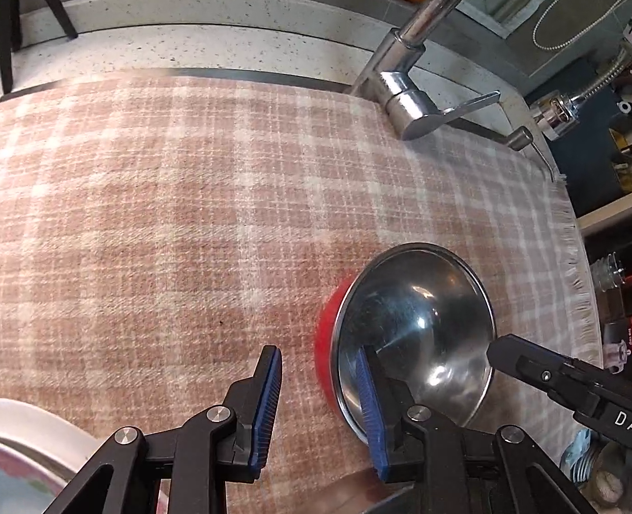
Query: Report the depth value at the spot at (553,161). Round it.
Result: 39 cm
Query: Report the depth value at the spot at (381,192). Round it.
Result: 23 cm
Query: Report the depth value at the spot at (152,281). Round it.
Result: 16 cm
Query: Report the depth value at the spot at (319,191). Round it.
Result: 21 cm
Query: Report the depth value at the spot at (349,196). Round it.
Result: 22 cm
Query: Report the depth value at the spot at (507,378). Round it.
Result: 24 cm
